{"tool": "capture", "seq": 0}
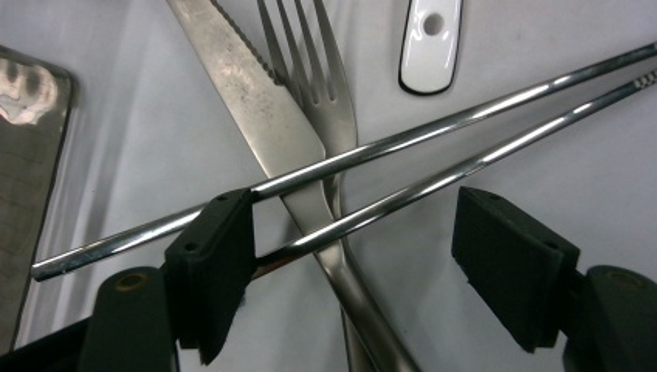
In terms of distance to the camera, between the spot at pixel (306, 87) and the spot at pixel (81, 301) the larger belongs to the spot at pixel (81, 301).
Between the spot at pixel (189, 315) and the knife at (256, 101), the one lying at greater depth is the knife at (256, 101).
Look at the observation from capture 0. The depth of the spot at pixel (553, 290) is 0.063 meters.
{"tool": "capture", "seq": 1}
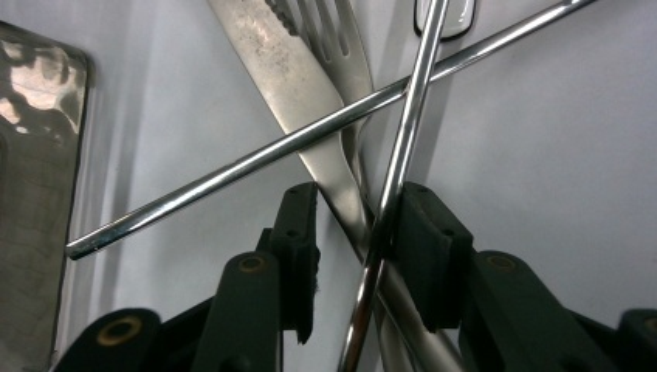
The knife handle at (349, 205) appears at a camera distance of 0.092 meters.
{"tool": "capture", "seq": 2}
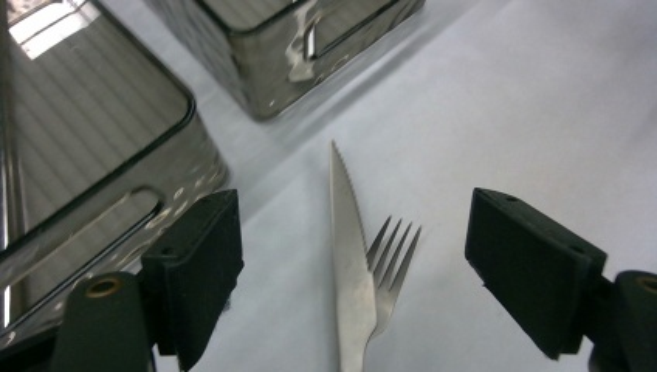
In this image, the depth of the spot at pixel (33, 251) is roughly 0.107 meters.
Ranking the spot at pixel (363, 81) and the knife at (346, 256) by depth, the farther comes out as the spot at pixel (363, 81).
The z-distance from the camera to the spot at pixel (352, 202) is 0.176 meters.
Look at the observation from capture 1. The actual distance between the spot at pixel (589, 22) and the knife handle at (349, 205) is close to 0.088 meters.
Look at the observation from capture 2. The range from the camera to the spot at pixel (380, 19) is 0.200 meters.
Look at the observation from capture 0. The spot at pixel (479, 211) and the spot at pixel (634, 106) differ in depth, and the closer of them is the spot at pixel (479, 211).
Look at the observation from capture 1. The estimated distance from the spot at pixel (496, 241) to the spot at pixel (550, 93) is 0.048 meters.
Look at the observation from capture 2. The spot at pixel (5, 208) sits 0.175 meters from the camera.
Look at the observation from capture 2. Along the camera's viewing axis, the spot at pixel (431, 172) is 0.201 meters out.
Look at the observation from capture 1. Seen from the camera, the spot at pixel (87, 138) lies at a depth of 0.142 meters.
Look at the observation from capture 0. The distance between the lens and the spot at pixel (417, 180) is 0.116 meters.
